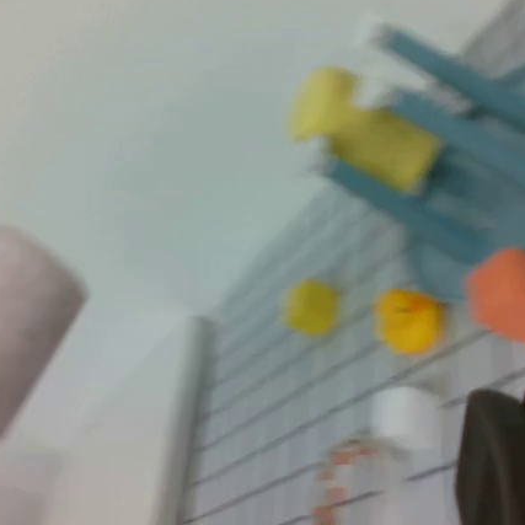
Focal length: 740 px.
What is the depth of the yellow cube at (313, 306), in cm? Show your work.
True size: about 4.5 cm
Endpoints: (286, 300), (337, 313)
Size in pixels = sqrt((337 - 286)^2 + (313 - 300)^2) = 53 px
Distance = focal length * true size / size in pixels = 740 * 4.5 / 53 = 62.8 cm
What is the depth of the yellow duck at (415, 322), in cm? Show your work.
True size: about 4.2 cm
Endpoints: (379, 322), (443, 322)
Size in pixels = 443 - 379 = 64 px
Distance = focal length * true size / size in pixels = 740 * 4.2 / 64 = 48.6 cm
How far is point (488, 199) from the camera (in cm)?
49.9
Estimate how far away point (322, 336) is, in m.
0.65
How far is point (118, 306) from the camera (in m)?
0.96
